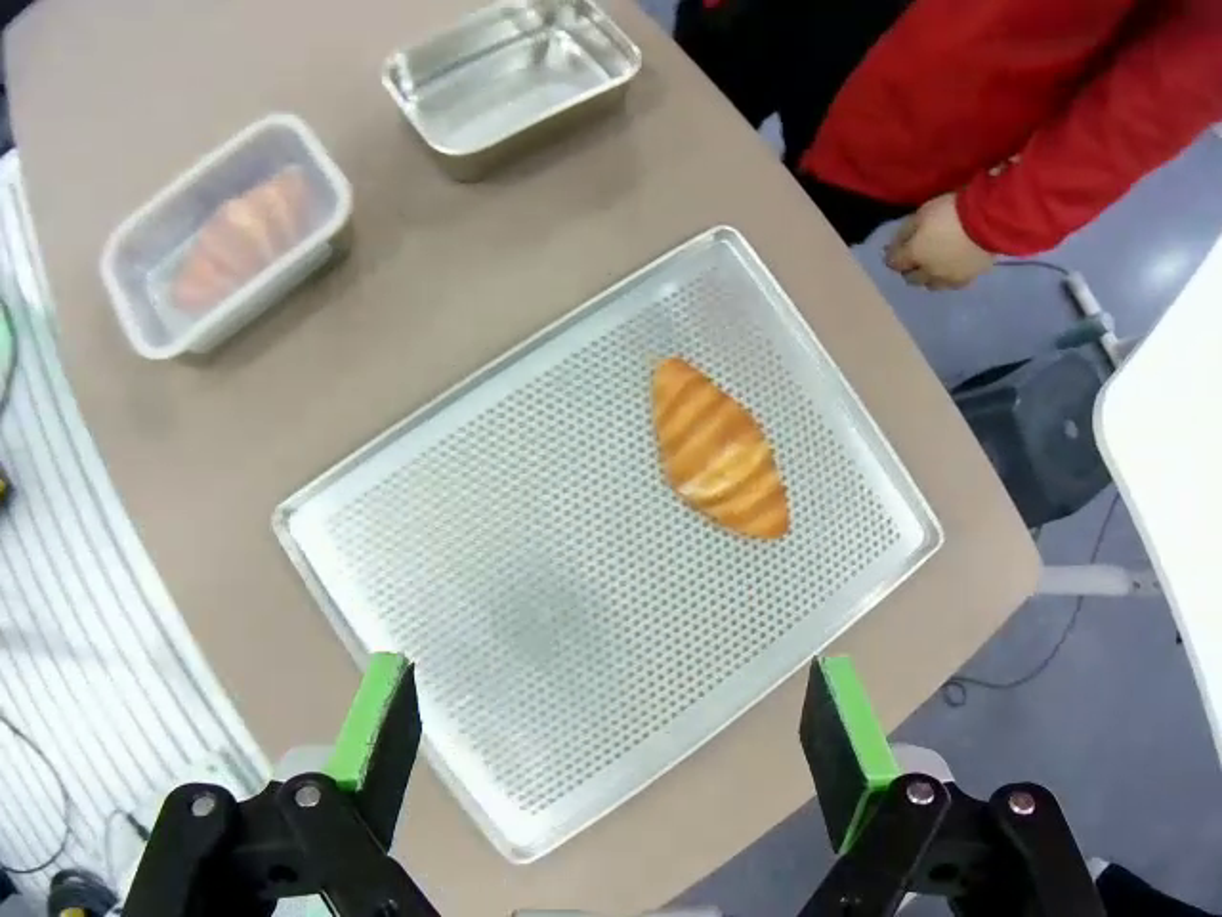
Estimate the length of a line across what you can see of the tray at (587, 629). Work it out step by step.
Real size ≈ 30.8 cm
Edges: (494, 364), (736, 716)
Size in pixels = √((736 − 494)² + (716 − 364)²) = 427 px
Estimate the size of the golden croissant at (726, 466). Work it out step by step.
Real size ≈ 13.2 cm
Edges: (653, 393), (787, 527)
Size in pixels = √((787 − 653)² + (527 − 393)²) = 190 px
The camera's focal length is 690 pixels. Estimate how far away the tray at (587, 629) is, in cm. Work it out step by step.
Distance from the camera = focal length × real size / size in pixels = 690 × 30.8 / 427 = 49.8 cm
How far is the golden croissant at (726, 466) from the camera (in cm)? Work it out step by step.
Distance from the camera = focal length × real size / size in pixels = 690 × 13.2 / 190 = 47.9 cm
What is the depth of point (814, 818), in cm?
134.9
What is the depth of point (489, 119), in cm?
51.4
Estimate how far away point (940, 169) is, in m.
0.562
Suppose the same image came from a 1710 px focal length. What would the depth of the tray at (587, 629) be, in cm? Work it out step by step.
Distance from the camera = focal length × real size / size in pixels = 1710 × 30.8 / 427 = 123.3 cm
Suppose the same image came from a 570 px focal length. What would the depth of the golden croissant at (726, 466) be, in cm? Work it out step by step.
Distance from the camera = focal length × real size / size in pixels = 570 × 13.2 / 190 = 39.6 cm
